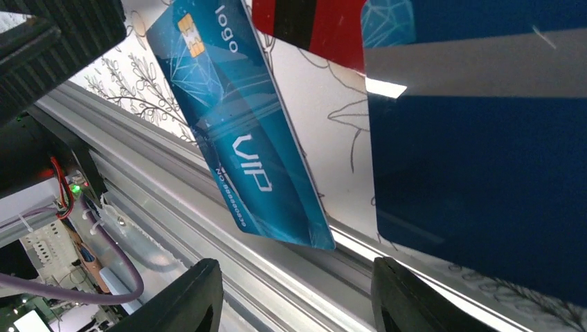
**Question:** I'm trying to tell which is farther from the camera, pixel (x=324, y=125) or pixel (x=71, y=277).
**Answer:** pixel (x=71, y=277)

**Question:** What's the camera's distance to pixel (x=71, y=116) (metres)? Just the number.
**Answer:** 0.236

**Question:** Depth to pixel (x=88, y=149), please. [metres] Just the number.
**Answer:** 0.232

**Question:** Pixel (x=567, y=23) is how far from the camera (metres)? Just the number.
**Answer:** 0.037

**Question:** How far is pixel (x=25, y=113) from where the picture was taken (metres)? Just the number.
**Answer:** 0.278

